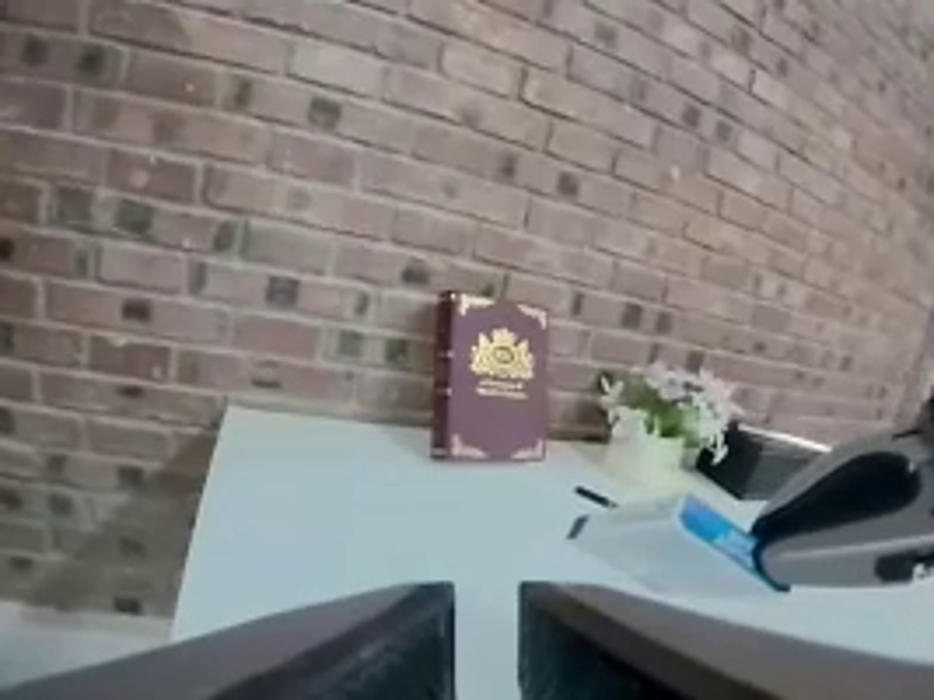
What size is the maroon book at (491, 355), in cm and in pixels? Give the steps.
Real span: about 21.4 cm
Opposite edges: (491, 299), (491, 460)
Apparent span = 460 - 299 = 161 px
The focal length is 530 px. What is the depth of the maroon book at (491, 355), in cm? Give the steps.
Depth = focal length * real span / apparent span = 530 * 21.4 / 161 = 70.4 cm
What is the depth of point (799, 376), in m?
1.070
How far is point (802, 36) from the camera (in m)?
0.858
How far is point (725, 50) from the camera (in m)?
0.803
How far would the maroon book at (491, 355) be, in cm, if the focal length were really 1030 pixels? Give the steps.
Depth = focal length * real span / apparent span = 1030 * 21.4 / 161 = 136.9 cm
